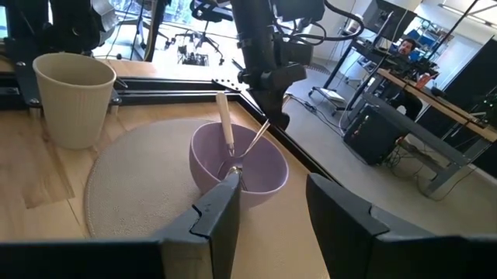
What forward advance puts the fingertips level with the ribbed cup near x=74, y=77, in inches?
9.9 inches in the pointing direction.
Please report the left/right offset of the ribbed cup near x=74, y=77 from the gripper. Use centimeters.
25.2 centimeters to the left.
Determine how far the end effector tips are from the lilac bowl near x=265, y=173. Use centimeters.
Estimated at 29.5 centimeters.
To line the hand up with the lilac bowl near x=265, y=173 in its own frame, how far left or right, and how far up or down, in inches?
Move the gripper 0.4 inches to the right and 5.3 inches down.
